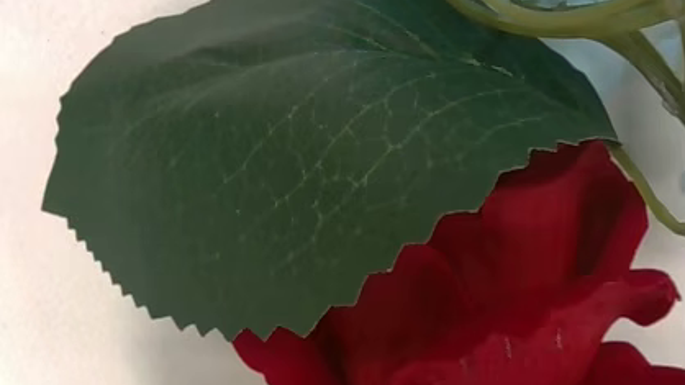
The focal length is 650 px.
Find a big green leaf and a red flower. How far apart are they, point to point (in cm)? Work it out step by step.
Big green leaf: at (287, 138), depth ≈ 8.9 cm
Red flower: at (508, 325), depth ≈ 9.9 cm
Gap across the image ≈ 4.2 cm
Depth gap = 9.9 - 8.9 = 1.0 cm
Total distance = √(gap across the image² + depth gap²) = √(4.2² + 1.0²) = 4.3 cm
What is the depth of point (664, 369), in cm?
13.4
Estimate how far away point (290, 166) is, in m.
0.087
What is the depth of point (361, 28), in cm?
10.2
